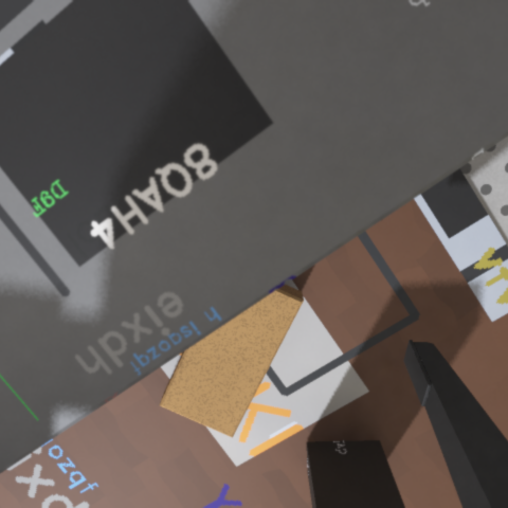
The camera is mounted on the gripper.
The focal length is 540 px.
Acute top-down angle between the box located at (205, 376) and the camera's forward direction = 23°
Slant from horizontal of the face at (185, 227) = 0°
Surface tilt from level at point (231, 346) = 0°
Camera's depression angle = 76°
